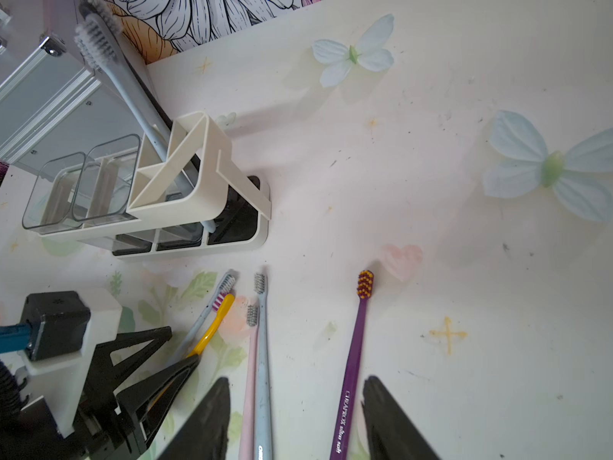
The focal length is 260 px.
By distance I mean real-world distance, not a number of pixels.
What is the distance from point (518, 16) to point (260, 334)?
405mm

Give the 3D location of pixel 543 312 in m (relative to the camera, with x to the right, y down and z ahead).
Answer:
(0.178, 0.059, 0.199)

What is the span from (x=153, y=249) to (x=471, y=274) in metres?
0.345

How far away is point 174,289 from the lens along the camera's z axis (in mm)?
309

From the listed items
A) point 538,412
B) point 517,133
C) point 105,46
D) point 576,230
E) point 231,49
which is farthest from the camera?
point 231,49

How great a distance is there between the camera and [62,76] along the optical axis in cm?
27.5

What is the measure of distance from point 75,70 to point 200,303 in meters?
0.275

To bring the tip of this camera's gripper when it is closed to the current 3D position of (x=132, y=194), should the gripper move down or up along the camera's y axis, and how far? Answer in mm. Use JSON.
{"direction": "up", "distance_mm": 82}

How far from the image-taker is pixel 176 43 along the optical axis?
1.560ft

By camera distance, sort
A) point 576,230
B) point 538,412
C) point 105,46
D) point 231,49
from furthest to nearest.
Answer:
point 231,49, point 576,230, point 538,412, point 105,46

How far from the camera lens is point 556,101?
0.246m

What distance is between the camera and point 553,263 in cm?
20.7

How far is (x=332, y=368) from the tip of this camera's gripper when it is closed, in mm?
152

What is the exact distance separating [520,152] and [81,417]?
413mm

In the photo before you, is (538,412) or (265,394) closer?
(538,412)

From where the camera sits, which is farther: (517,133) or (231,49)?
(231,49)

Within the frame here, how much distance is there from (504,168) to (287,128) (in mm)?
233

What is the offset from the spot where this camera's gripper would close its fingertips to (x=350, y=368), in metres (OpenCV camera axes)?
(0.041, 0.058, 0.127)

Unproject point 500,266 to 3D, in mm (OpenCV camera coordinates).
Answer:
(158, 29, 217)

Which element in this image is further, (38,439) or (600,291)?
(600,291)

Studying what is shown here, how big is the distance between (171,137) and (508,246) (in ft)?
0.966

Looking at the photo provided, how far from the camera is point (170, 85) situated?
446mm

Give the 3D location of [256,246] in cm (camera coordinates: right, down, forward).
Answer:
(-5.7, 1.8, 28.8)

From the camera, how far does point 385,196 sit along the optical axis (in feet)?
0.872

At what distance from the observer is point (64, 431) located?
0.172 meters

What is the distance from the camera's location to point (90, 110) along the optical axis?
1.014 ft

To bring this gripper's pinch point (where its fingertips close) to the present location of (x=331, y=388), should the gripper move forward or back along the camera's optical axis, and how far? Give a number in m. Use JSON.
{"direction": "forward", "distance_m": 0.131}
